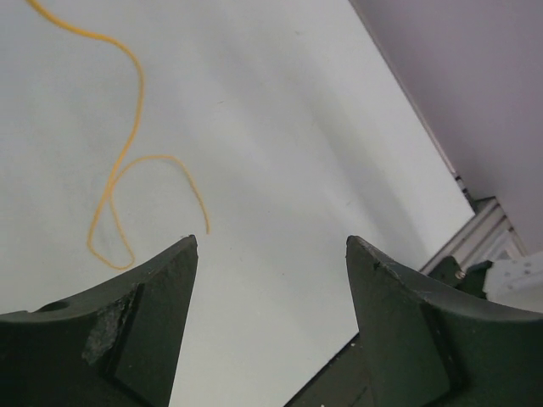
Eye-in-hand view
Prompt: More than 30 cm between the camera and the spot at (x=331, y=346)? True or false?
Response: true

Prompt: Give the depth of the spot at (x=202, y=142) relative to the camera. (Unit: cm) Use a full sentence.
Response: The z-distance from the camera to the spot at (x=202, y=142) is 45.5 cm.

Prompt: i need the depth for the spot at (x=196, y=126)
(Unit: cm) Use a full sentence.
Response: The camera is separated from the spot at (x=196, y=126) by 45.7 cm.

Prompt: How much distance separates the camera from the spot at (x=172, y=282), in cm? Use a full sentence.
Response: The spot at (x=172, y=282) appears at a camera distance of 11.5 cm.

